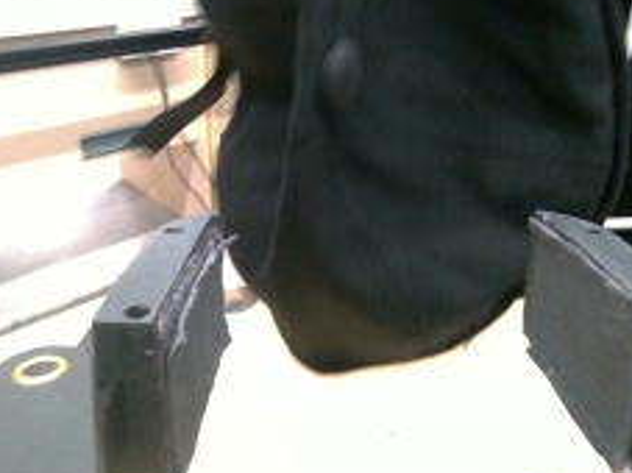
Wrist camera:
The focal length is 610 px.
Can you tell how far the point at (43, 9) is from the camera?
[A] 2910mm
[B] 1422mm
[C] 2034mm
B
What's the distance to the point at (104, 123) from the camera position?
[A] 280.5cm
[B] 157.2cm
B
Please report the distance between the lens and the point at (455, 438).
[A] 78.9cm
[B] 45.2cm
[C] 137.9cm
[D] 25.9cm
B
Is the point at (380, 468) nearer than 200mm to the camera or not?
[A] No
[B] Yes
A
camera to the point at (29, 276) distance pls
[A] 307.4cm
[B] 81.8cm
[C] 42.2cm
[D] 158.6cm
D
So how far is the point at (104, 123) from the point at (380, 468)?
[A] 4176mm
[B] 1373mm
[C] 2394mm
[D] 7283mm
B
